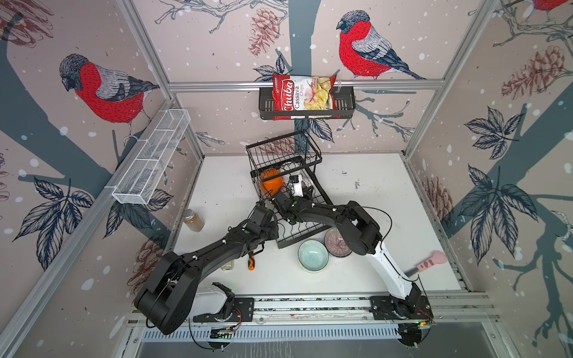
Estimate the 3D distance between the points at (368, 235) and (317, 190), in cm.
46.4
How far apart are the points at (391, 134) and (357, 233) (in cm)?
79.3
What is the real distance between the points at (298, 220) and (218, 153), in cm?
74.3
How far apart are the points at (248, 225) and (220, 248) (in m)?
0.156
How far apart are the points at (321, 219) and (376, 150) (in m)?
0.784
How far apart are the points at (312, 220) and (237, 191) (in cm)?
51.4
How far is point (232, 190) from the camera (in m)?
1.069
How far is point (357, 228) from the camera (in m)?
0.620
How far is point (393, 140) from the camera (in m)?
1.216
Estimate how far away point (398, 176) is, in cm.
113.2
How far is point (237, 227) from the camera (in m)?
0.658
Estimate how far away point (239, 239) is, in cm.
60.7
